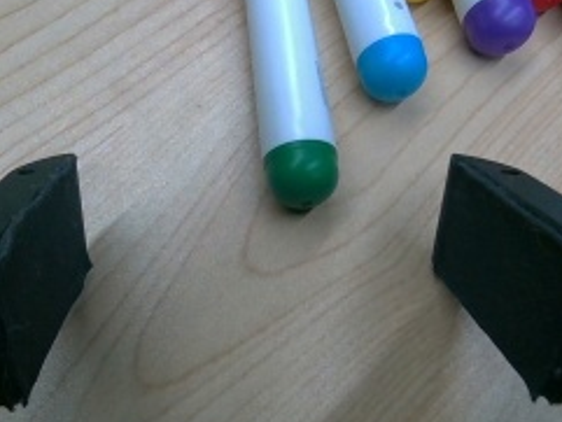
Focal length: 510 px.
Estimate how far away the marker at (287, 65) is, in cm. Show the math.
Actual size ≈ 1.4 cm
Opposite edges: (252, 72), (316, 61)
Size in the image = √((316 − 252)² + (72 − 61)²) = 65 px
Distance from the camera = focal length × actual size / size in the image = 510 × 1.4 / 65 = 11.0 cm
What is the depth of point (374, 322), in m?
0.098
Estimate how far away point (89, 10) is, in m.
0.131
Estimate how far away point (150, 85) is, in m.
0.121
